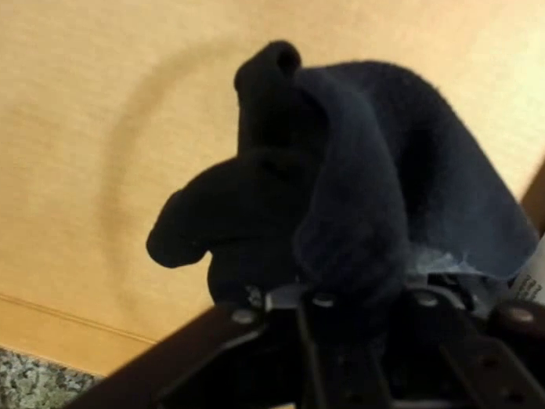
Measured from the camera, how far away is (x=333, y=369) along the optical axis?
0.317 feet

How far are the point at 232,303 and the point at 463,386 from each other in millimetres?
49

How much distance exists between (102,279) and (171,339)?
0.868 feet

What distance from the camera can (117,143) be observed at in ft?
1.091

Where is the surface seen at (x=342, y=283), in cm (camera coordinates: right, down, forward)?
(1.5, 1.7, 12.7)

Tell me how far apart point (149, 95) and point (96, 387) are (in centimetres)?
24.9

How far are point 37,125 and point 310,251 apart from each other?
25.2cm

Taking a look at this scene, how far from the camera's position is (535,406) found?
0.089m

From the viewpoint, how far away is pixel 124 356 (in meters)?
0.356

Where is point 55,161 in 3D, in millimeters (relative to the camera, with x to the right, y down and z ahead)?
(-128, -25, 334)

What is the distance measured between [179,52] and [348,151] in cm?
21.7

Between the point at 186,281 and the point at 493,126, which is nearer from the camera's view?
the point at 493,126

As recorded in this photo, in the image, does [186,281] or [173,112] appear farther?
[186,281]

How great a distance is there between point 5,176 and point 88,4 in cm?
11.3

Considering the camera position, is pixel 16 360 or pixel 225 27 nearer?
pixel 225 27

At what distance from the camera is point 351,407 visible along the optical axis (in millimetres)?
87

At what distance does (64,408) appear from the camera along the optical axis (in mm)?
91

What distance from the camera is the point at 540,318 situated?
0.398 ft

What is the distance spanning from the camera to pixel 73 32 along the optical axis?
310 millimetres

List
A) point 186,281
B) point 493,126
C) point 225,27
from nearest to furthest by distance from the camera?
point 225,27 < point 493,126 < point 186,281

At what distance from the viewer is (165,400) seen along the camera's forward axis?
9.4 centimetres

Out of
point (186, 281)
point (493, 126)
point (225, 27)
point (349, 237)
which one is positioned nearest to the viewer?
point (349, 237)

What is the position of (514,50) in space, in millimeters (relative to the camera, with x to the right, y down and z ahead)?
(132, -84, 326)
